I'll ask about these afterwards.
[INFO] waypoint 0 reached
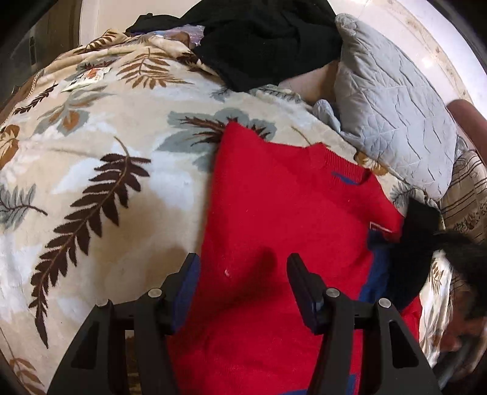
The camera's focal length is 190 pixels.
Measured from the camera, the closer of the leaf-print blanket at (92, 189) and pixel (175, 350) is pixel (175, 350).
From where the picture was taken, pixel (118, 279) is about 11.1 centimetres away.
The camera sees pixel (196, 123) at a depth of 21.4 centimetres.
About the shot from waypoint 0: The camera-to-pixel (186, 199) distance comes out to 16.3 centimetres.
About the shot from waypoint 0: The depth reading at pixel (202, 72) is 30.2 centimetres.
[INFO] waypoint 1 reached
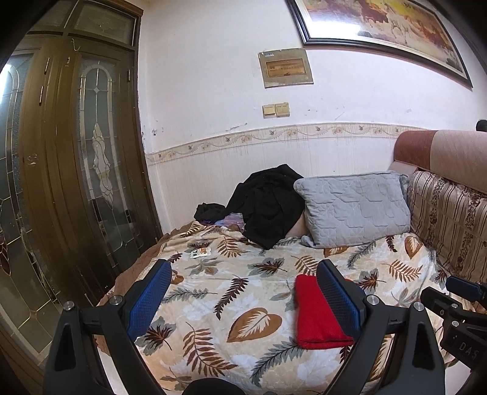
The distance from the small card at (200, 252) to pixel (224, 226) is 23.4 centimetres.
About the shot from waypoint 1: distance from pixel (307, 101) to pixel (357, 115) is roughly 34.5 centimetres
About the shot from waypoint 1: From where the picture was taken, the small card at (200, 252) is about 86.1 centimetres away.
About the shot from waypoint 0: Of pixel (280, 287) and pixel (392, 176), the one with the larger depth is pixel (392, 176).
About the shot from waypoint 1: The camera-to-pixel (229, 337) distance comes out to 41.0 centimetres.
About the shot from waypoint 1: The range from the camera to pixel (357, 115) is 92.6 centimetres.
